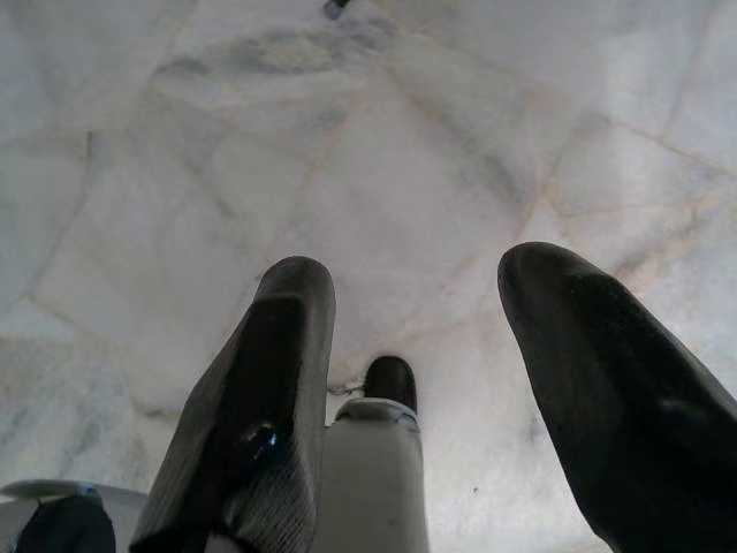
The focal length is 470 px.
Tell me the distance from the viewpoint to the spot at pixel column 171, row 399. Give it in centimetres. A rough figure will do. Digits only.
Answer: 66
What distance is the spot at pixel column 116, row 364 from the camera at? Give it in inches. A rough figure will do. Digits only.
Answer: 27
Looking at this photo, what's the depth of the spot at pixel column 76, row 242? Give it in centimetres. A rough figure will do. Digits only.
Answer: 71
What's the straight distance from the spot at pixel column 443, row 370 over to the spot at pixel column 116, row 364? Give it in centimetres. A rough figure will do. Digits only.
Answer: 47
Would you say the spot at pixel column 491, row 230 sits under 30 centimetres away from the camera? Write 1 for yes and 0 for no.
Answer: 0
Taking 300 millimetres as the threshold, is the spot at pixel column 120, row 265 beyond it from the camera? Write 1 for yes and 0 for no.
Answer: 1
